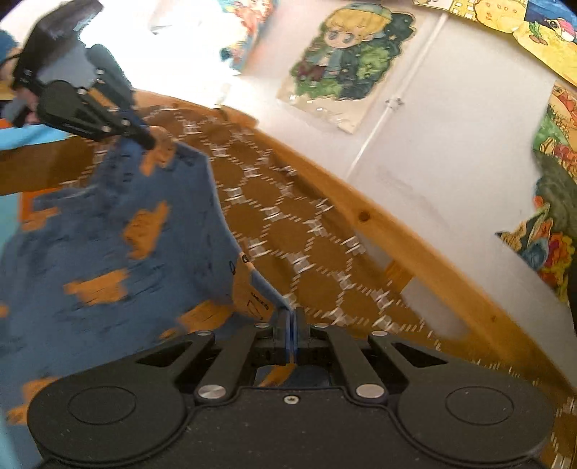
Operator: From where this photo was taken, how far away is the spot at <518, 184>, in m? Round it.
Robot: The depth is 0.35 meters.
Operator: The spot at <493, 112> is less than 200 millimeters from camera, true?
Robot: nope
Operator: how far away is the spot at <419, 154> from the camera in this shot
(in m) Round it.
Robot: Around 0.46 meters.
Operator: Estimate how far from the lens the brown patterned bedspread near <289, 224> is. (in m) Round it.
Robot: It's about 0.45 meters away.
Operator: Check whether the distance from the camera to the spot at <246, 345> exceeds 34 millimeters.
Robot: yep
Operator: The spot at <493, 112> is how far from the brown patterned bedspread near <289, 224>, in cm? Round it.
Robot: They're about 46 centimeters apart.
